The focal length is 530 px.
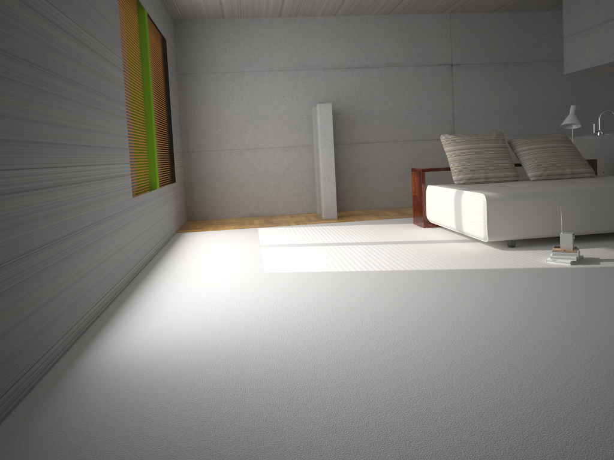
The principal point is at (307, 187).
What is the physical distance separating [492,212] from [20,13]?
12.9 ft

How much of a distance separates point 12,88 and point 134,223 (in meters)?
2.39

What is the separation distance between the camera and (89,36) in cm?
350

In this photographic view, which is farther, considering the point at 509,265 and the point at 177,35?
the point at 177,35

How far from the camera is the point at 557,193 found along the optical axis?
4858mm

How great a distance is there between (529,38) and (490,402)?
8.23 meters

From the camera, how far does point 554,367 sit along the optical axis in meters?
2.27

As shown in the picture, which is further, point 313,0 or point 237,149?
point 237,149

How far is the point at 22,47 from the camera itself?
7.94 feet

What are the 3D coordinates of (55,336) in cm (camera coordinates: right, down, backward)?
(-124, 74, -261)

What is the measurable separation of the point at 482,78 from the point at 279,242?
5019 mm

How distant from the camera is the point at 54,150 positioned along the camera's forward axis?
2.75 m

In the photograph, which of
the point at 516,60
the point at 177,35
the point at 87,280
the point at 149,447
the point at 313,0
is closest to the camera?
the point at 149,447

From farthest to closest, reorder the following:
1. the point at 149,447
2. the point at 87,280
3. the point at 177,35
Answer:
the point at 177,35
the point at 87,280
the point at 149,447

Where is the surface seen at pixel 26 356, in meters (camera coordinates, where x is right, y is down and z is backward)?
(-1.20, 0.72, -2.27)

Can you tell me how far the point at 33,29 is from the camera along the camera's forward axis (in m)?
2.57

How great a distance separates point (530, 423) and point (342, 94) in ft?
23.4

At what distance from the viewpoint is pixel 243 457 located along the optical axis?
5.61 ft

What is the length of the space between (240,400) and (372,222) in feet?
16.9

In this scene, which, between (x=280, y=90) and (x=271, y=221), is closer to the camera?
(x=271, y=221)

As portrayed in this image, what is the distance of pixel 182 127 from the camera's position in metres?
8.32

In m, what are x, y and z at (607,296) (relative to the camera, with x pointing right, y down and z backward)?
(1.84, 0.67, -3.24)

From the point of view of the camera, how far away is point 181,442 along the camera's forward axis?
1.82 metres
